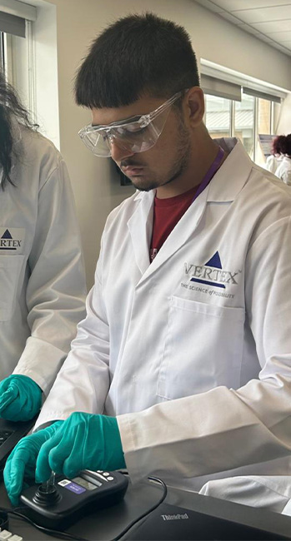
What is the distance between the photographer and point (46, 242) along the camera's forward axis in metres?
1.67

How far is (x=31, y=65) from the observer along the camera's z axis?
3.42 metres

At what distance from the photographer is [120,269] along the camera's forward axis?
1370mm

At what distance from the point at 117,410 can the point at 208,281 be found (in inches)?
14.9

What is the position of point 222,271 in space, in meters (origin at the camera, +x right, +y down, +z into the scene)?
(0.15, 0.00, 1.15)

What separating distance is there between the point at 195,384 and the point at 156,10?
3894 mm

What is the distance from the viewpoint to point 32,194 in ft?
5.43

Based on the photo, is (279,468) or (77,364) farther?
(77,364)

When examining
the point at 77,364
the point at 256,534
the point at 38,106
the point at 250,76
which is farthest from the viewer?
the point at 250,76

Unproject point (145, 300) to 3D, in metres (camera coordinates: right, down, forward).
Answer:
(0.00, 0.06, 1.27)

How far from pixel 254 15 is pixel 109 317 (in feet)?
16.0

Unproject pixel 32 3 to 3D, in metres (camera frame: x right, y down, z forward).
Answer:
(-0.63, -1.50, 3.25)

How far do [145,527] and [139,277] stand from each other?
582mm

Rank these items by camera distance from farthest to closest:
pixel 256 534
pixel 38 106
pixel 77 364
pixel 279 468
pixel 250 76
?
pixel 250 76
pixel 38 106
pixel 77 364
pixel 279 468
pixel 256 534

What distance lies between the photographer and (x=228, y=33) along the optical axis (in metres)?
5.67

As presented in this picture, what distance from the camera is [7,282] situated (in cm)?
161

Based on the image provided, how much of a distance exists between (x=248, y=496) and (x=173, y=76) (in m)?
0.82

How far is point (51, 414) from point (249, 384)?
0.44m

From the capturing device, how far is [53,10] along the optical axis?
3.31m

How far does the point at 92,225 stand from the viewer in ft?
12.5

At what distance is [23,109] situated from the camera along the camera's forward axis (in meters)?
1.69

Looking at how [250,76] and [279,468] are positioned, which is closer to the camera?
[279,468]

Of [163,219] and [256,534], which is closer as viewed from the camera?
[256,534]
